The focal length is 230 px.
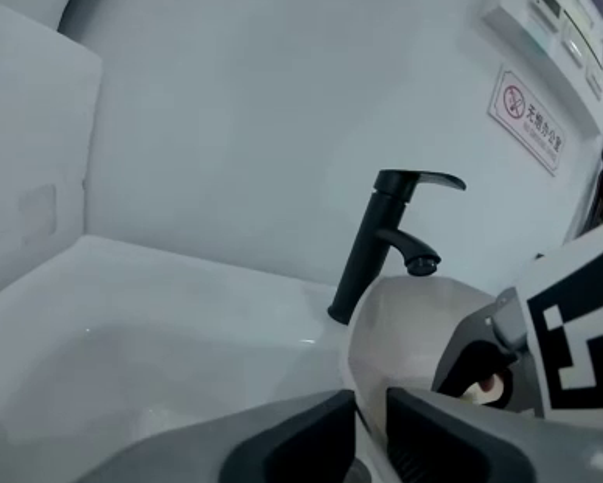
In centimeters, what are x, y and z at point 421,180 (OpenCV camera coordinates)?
(11.1, -6.2, 20.4)

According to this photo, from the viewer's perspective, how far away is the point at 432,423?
5.4 cm

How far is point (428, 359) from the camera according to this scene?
206mm

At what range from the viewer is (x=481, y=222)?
0.35m

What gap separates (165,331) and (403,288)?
23.0 centimetres

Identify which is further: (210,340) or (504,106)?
(504,106)

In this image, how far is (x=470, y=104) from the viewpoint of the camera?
30.2 centimetres

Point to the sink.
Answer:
(111,322)

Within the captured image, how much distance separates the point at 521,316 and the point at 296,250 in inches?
11.34

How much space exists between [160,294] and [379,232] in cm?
23.1

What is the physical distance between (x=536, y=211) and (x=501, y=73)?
0.30 metres

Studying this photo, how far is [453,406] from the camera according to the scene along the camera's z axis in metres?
0.06

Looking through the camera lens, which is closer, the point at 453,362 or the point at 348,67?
the point at 453,362

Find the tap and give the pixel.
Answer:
(381, 235)

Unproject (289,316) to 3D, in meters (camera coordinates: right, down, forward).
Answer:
(-0.015, 0.082, 0.257)

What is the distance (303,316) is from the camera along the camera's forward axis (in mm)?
262

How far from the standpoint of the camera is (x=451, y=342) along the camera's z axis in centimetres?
15.4

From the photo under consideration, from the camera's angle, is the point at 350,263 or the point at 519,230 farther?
the point at 519,230

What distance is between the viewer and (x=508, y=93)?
295 mm
